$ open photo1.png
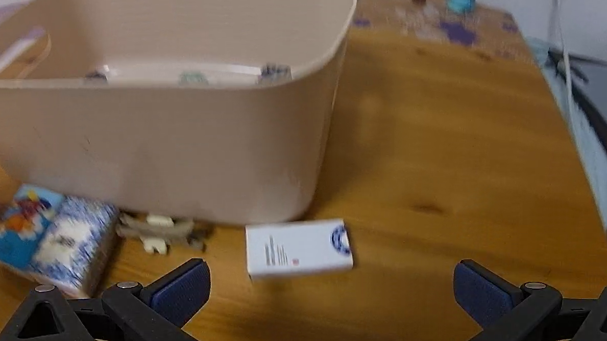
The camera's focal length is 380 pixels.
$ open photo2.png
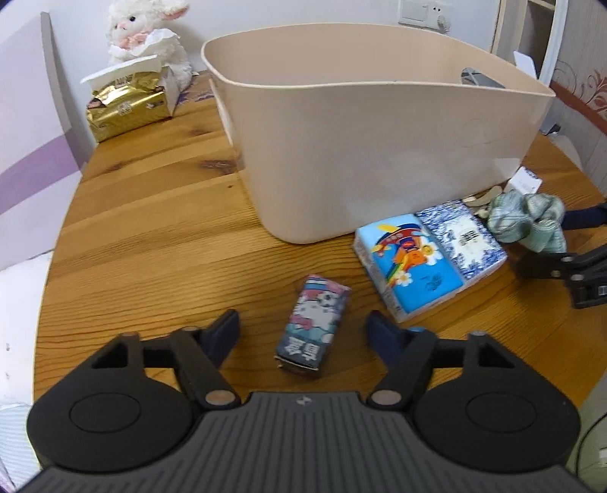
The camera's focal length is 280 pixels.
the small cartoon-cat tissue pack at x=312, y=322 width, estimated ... 0.024 m.
